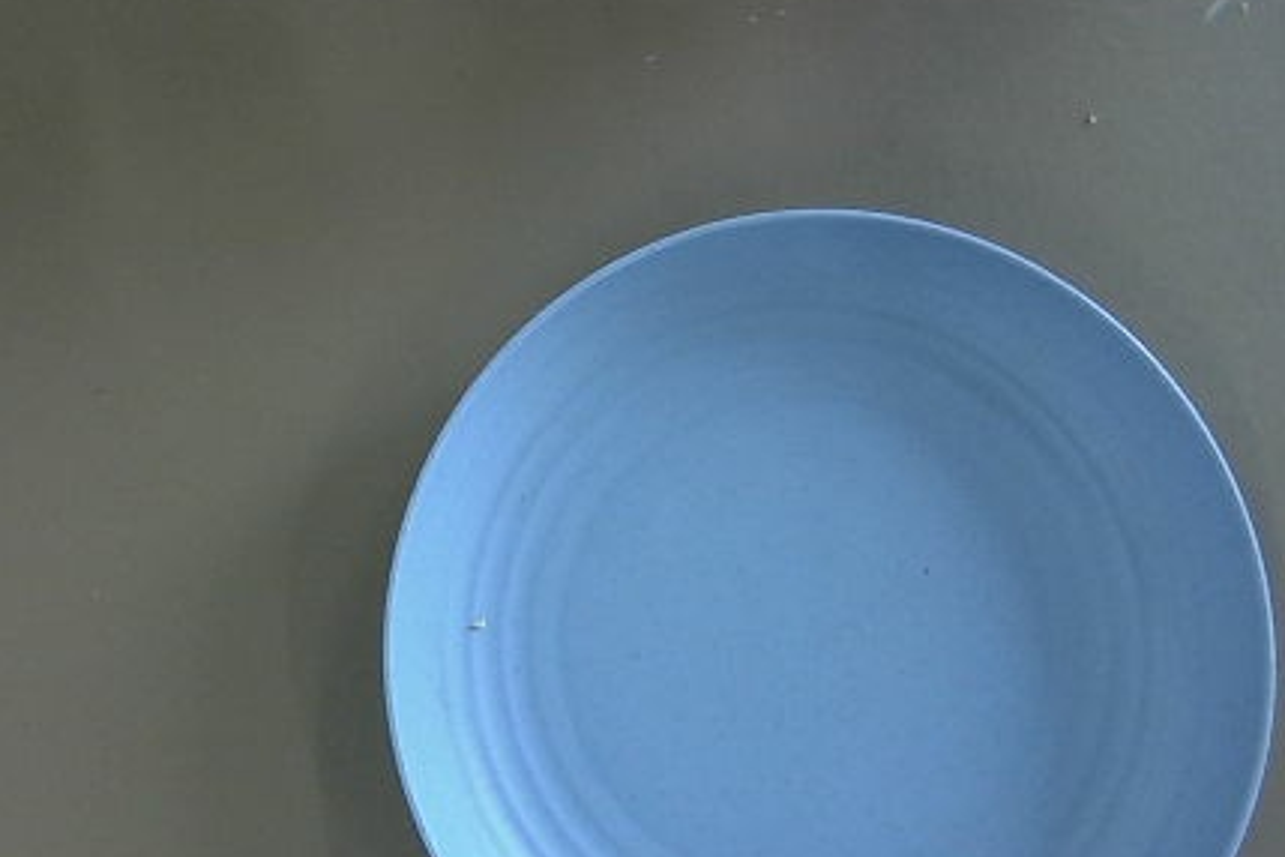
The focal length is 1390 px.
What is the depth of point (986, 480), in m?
0.38
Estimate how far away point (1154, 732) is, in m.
0.36
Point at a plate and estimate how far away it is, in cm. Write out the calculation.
Location: (834, 642)
Endpoints: (387, 660), (1271, 660)
Size in the image = 1271 - 387 = 884 px
True size ~ 22.7 cm
Depth = focal length * true size / size in the image = 1390 * 22.7 / 884 = 35.7 cm
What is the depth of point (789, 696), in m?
0.37
